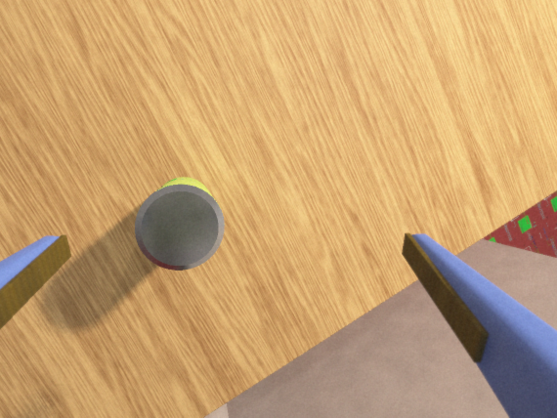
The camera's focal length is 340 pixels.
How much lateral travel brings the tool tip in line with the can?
4.3 cm to the left.
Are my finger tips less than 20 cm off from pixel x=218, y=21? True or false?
False.
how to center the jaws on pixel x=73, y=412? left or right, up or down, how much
17.4 cm to the left, 26.0 cm down.
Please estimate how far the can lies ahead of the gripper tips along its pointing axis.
9.0 cm.
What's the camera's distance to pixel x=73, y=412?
32.2 cm.
